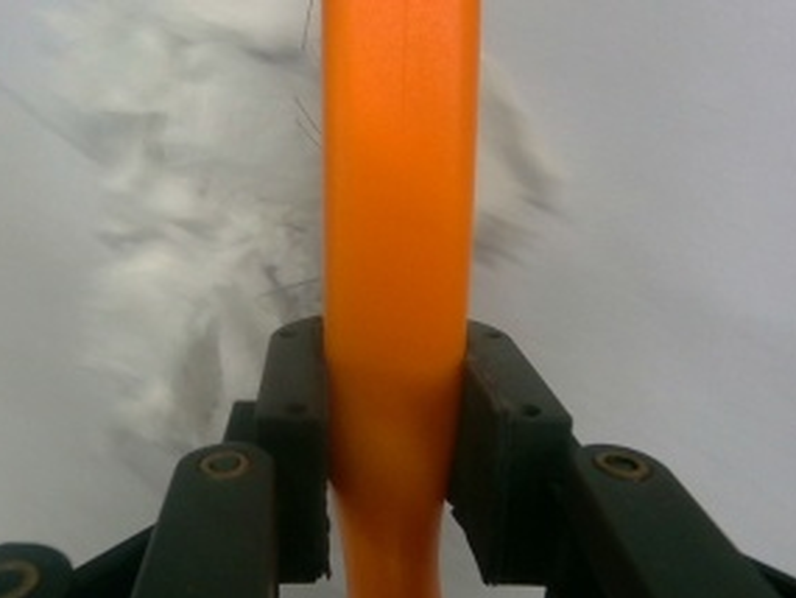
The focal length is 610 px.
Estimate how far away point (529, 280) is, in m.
0.16
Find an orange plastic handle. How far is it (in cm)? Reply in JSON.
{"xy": [400, 43], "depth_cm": 7.8}
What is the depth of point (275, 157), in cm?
17.9
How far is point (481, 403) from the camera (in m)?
0.08
